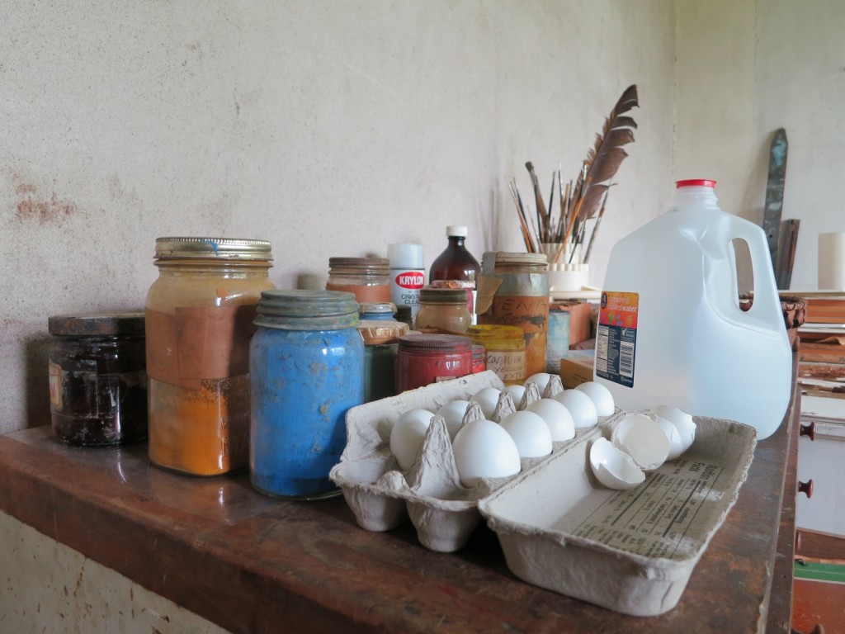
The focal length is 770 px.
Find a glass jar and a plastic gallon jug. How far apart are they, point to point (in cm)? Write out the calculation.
Glass jar: pixel (203, 351), depth ≈ 56.7 cm
Plastic gallon jug: pixel (693, 317), depth ≈ 69.3 cm
Gap across the image ≈ 40.9 cm
Depth gap = 69.3 - 56.7 = 12.6 cm
Straight-line distance = sqrt(gap across the image^2 + depth gap^2) = sqrt(40.9^2 + 12.6^2) = 42.8 cm
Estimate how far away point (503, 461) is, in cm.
49.0
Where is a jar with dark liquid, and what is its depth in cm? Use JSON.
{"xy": [98, 379], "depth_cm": 62.0}
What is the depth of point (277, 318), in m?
0.53
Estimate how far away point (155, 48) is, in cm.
75.3
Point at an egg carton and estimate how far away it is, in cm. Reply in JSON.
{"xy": [554, 503], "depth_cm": 49.9}
